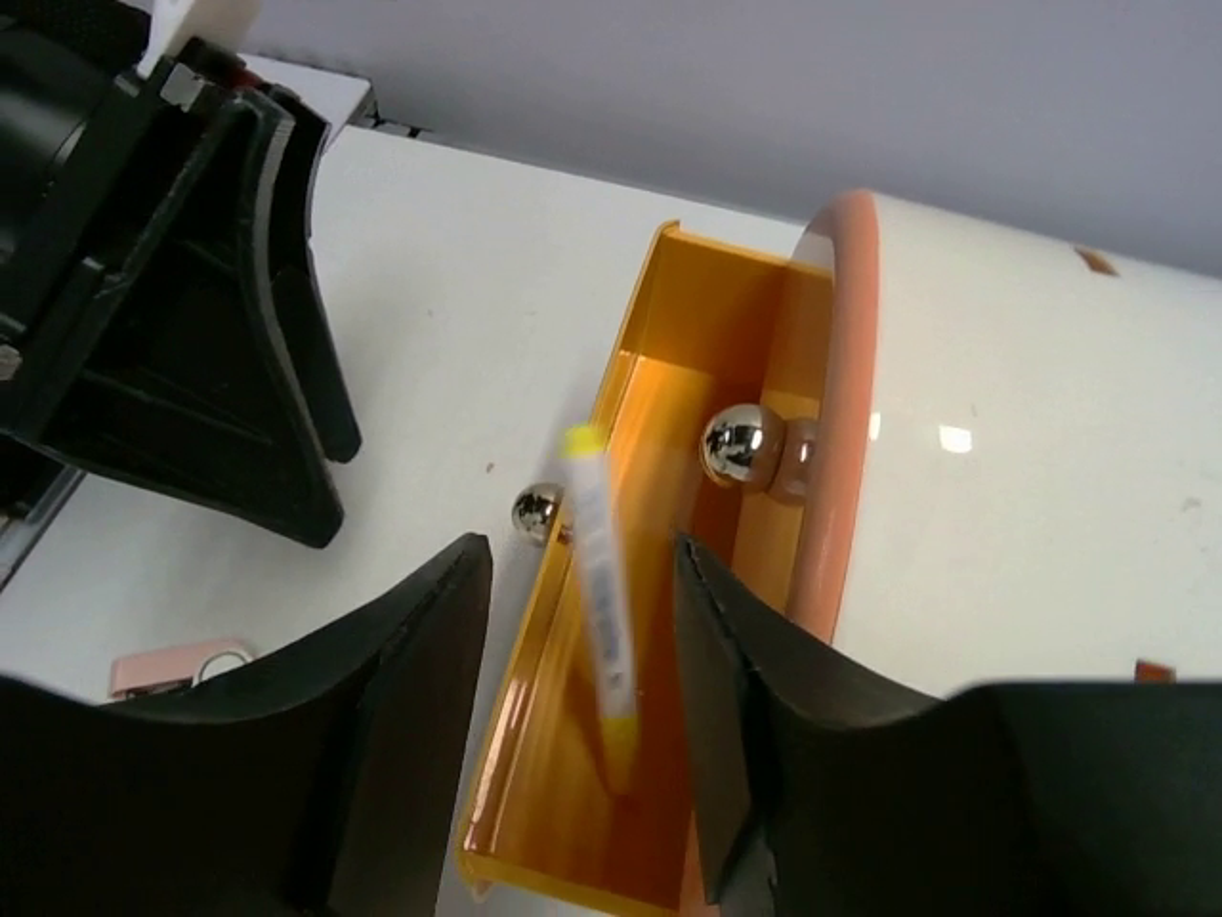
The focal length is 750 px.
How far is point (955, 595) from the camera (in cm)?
12.8
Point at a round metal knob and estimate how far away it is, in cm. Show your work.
Pixel: (537, 507)
Endpoints: (526, 537), (543, 484)
Span in the image = √((543 − 526)² + (537 − 484)²) = 56 px
Physical span ≈ 1.9 cm
Depth = focal length × physical span / span in the image = 750 × 1.9 / 56 = 25.4 cm
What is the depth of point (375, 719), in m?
0.079
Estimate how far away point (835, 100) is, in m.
0.503
